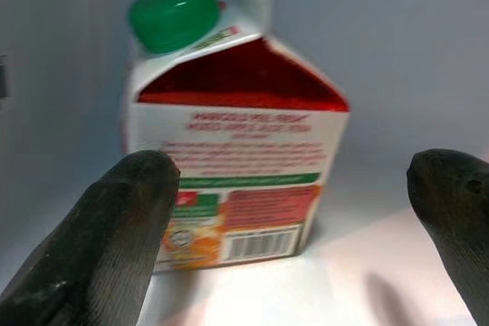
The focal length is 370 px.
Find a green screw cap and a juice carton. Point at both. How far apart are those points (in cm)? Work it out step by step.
Green screw cap: at (174, 10), depth ≈ 10.5 cm
Juice carton: at (235, 139), depth ≈ 10.9 cm
Gap in the image plane ≈ 4.1 cm
Depth gap = 10.9 - 10.5 = 0.4 cm
Distance = sqrt(gap in the image plane^2 + depth gap^2) = sqrt(4.1^2 + 0.4^2) = 4.1 cm
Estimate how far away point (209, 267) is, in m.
0.14
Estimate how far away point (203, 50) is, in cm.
9.9
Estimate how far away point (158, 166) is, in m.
0.09
